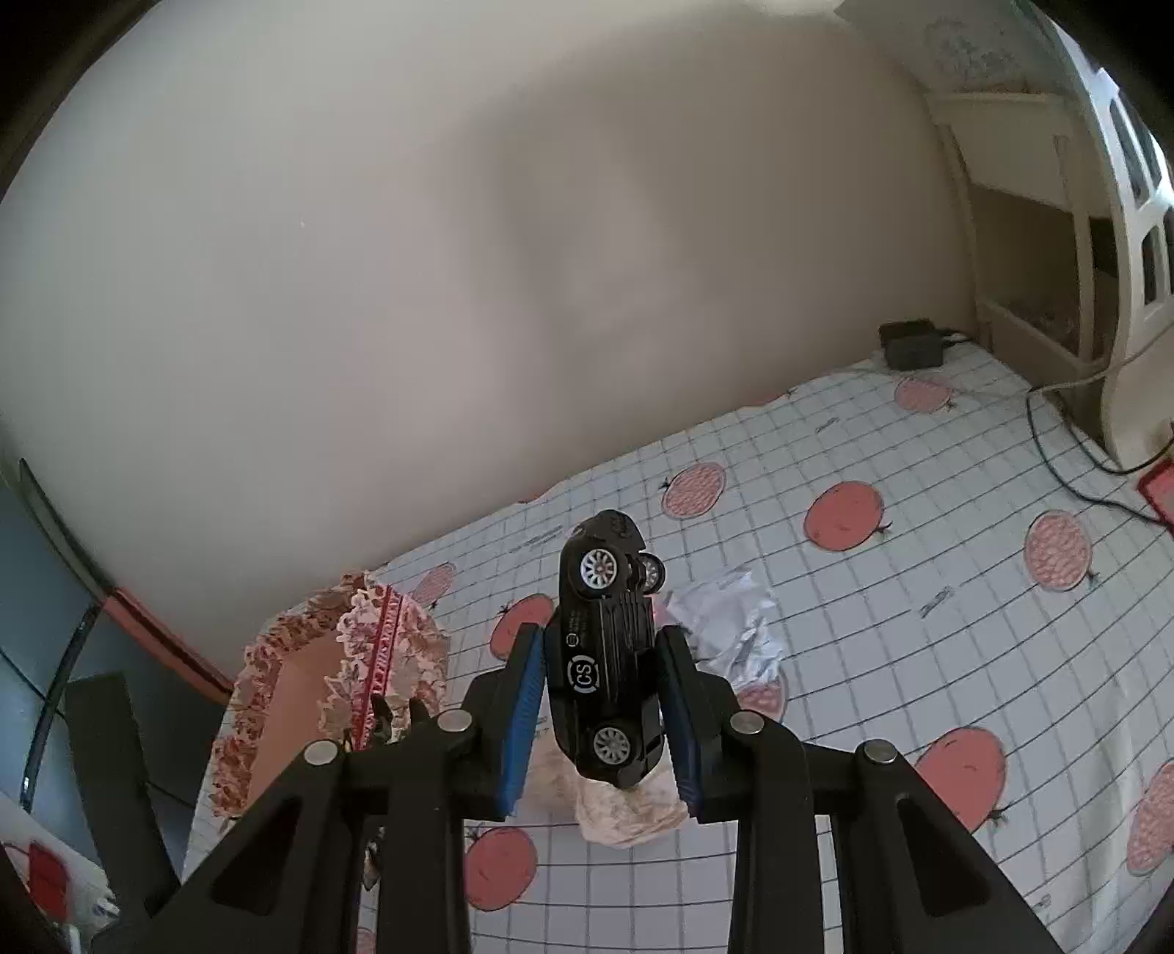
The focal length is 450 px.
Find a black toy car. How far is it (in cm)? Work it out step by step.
Location: (606, 654)
Opposite edges: (545, 648), (654, 649)
Size in the image = √((654 − 545)² + (649 − 648)²) = 109 px
Physical size ≈ 2.7 cm
Depth = focal length × physical size / size in the image = 450 × 2.7 / 109 = 11.1 cm
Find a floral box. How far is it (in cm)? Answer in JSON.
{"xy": [353, 661], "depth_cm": 30.4}
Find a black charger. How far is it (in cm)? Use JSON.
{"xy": [910, 346], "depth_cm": 35.0}
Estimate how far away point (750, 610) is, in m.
0.225
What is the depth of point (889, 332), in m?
0.364
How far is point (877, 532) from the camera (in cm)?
28.5
